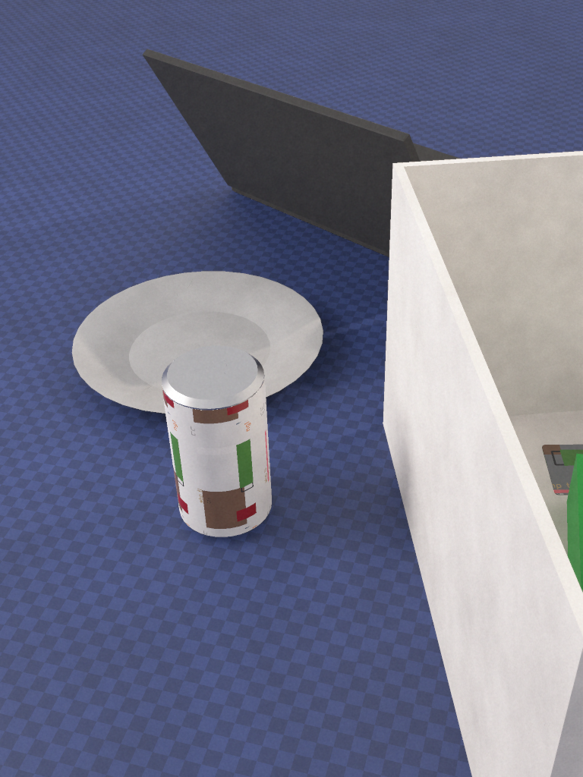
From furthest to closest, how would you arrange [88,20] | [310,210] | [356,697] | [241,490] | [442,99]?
[88,20]
[442,99]
[310,210]
[241,490]
[356,697]

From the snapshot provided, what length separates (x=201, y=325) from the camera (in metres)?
0.86

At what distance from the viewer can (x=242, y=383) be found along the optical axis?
0.60 metres

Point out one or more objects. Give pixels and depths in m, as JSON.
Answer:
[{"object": "can", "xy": [219, 439], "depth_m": 0.602}]

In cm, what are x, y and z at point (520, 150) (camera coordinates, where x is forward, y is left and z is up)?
(115.2, -27.6, 28.7)

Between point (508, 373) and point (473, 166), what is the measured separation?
0.18m

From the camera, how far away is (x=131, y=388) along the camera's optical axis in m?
0.78

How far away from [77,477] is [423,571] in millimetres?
269

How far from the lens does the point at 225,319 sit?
87.2 centimetres

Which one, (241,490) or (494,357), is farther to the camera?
(494,357)

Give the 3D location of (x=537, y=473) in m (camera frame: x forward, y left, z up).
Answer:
(0.699, -0.180, -0.063)

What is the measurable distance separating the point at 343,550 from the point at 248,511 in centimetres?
7.0

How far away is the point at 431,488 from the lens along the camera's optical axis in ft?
1.87

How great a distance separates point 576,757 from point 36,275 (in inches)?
28.96

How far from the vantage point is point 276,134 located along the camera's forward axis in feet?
2.90

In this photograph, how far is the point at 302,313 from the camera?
85.2 cm

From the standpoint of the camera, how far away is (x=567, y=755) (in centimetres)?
36.2

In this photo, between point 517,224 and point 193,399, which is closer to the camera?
point 193,399
